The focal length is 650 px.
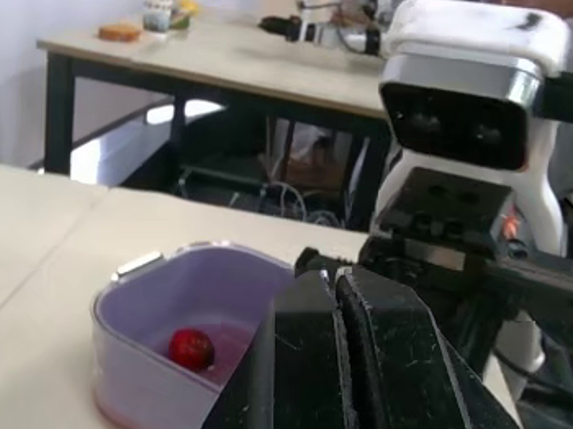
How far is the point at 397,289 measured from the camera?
0.266ft

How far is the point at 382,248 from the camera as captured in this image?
0.641ft

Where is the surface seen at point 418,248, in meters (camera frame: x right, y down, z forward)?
(0.038, 0.010, 0.187)

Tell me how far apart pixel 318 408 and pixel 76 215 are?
0.62 meters

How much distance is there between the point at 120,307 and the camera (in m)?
0.37

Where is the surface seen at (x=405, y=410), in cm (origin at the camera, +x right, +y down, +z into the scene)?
(1.1, 1.9, 6.1)

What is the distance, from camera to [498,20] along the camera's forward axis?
17.0cm

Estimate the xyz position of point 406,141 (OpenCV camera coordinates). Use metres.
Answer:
(0.037, -0.022, 0.199)

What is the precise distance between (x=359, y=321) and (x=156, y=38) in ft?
4.78

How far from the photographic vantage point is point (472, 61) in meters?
0.17

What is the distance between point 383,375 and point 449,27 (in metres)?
0.13

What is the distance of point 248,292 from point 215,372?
0.06m

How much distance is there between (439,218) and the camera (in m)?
0.19

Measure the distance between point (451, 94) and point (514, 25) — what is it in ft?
0.08

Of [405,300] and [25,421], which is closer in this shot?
[405,300]

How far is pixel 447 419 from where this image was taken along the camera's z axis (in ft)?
0.20

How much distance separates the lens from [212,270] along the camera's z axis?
434 millimetres

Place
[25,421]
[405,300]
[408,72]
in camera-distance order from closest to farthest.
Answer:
1. [405,300]
2. [408,72]
3. [25,421]

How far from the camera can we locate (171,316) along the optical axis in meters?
0.42

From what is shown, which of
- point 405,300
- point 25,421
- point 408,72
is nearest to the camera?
point 405,300

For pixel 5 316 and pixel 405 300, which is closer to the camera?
pixel 405 300
